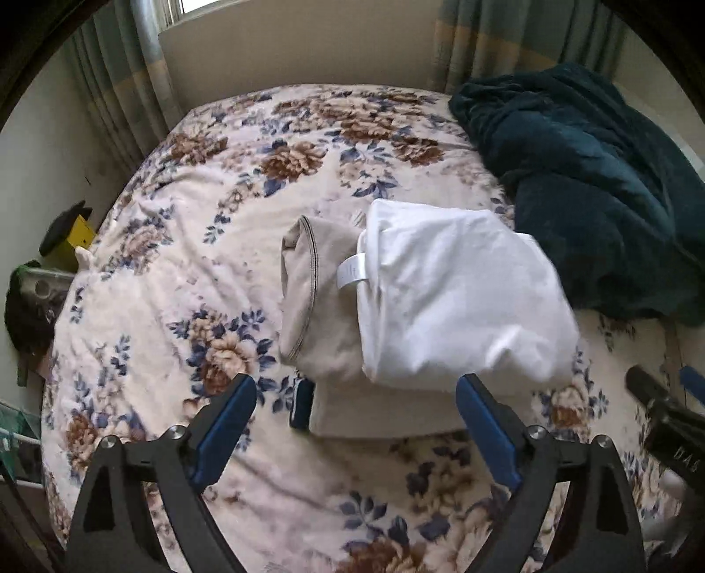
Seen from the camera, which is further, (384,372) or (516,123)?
(516,123)

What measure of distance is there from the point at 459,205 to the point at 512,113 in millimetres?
297

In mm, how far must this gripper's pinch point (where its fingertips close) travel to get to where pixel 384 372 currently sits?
48

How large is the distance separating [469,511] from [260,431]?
0.958ft

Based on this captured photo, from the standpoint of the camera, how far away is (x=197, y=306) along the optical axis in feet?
1.165

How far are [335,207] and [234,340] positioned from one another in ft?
0.900

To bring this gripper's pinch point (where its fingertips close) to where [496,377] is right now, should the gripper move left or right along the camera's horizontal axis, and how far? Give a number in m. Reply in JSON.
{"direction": "right", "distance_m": 0.108}

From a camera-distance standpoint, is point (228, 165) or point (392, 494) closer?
point (392, 494)

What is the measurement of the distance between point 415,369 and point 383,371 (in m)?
0.022

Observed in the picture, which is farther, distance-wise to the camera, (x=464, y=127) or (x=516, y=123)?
(x=464, y=127)

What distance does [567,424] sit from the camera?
292 millimetres

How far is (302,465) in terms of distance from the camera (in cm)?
27.4

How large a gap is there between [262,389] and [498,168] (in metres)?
0.613

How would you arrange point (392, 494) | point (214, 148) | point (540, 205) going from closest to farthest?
point (392, 494) → point (540, 205) → point (214, 148)

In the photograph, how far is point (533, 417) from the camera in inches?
11.99

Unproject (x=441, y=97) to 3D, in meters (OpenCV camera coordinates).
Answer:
(0.288, -0.670, 0.685)

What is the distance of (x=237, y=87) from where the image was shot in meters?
0.948

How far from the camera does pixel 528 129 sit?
1.282 feet

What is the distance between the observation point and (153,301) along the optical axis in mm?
355

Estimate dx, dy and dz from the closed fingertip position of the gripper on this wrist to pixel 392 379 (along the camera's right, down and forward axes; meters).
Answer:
(0.026, 0.020, 0.044)

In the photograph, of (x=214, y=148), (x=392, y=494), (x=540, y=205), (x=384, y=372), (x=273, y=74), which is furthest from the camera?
(x=273, y=74)

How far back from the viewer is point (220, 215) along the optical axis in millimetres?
442

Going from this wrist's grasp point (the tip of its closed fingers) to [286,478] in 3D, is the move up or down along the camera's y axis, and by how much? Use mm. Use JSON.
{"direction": "down", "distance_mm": 181}

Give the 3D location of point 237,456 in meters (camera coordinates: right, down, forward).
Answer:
(-0.145, 0.196, 0.269)

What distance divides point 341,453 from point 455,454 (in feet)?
0.476

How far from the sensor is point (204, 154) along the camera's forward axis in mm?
547

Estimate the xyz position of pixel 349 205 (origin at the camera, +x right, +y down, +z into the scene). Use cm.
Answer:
(-0.9, -16.1, 45.1)
